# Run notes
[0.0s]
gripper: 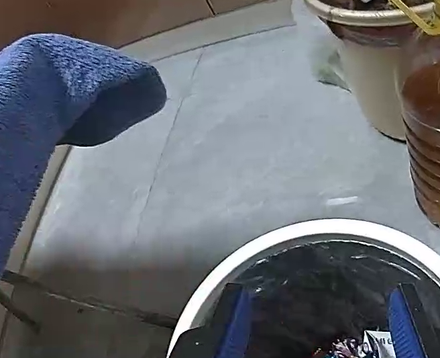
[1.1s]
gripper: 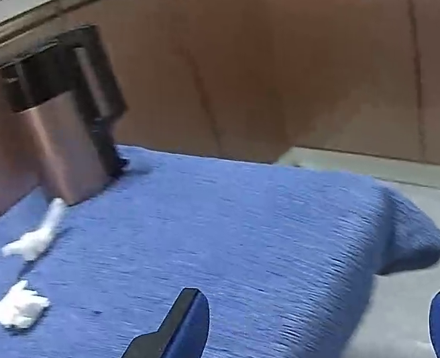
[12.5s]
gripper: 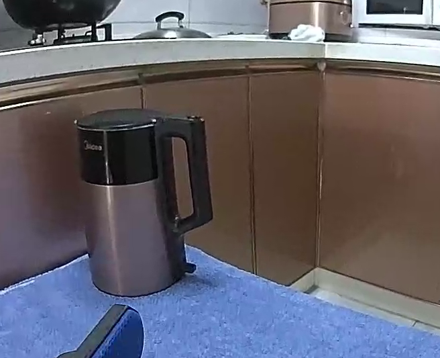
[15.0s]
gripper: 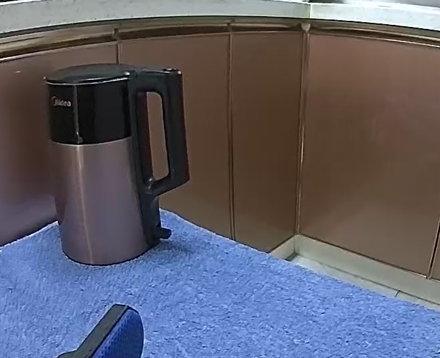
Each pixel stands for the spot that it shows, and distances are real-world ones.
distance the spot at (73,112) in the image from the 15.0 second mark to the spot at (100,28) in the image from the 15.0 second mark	24.2 cm
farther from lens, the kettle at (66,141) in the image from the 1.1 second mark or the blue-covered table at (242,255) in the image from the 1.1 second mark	the kettle
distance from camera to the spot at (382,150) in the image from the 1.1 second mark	111.4 cm
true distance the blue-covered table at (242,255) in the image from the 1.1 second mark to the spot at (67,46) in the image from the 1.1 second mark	37.8 cm
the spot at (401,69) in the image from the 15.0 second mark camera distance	91.7 cm
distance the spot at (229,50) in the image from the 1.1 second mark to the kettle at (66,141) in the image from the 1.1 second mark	62.2 cm
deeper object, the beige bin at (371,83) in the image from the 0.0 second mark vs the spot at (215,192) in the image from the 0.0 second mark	the spot at (215,192) in the image from the 0.0 second mark
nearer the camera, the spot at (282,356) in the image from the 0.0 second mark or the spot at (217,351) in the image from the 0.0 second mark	the spot at (217,351) in the image from the 0.0 second mark
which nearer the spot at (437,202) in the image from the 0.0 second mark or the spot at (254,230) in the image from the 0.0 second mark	the spot at (437,202) in the image from the 0.0 second mark
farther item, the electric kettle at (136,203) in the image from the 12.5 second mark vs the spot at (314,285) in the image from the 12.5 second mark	the spot at (314,285) in the image from the 12.5 second mark
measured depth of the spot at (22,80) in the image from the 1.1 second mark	53.3 cm
